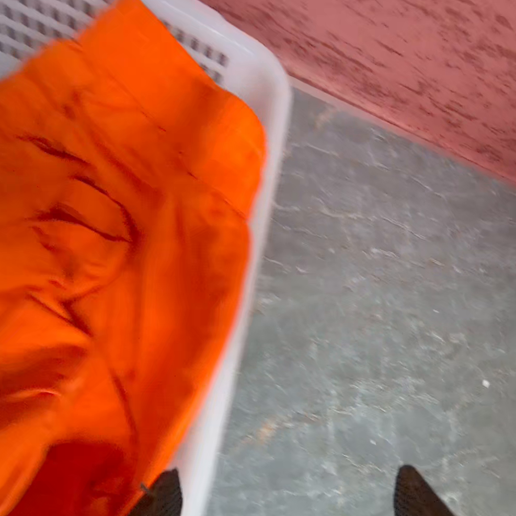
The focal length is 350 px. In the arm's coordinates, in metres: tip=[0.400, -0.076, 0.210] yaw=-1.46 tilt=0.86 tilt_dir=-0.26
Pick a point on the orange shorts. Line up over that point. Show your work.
Orange shorts: at (34, 273)
Spot straight below the gripper: (210, 453)
Gap right in the picture ≈ -0.103 m
Gap up in the picture ≈ 0.095 m
Picture right, in the arm's axes = (cos(yaw), sin(yaw)) = (cos(-1.46), sin(-1.46)) = (0.111, -0.994)
Picture up, in the arm's axes = (-sin(yaw), cos(yaw)) = (0.994, 0.111)
Move = gap right × picture right + gap up × picture up = -0.103 × (0.111, -0.994) + 0.095 × (0.994, 0.111) = (0.083, 0.113) m
Goal = tip + move = (0.400, -0.076) + (0.083, 0.113) = (0.483, 0.037) m
Distance to move = √(0.083² + 0.113²) = 0.140 m
Lined up to begin with (within 0.02 m)? 0.140 ≥ 0.02, so no
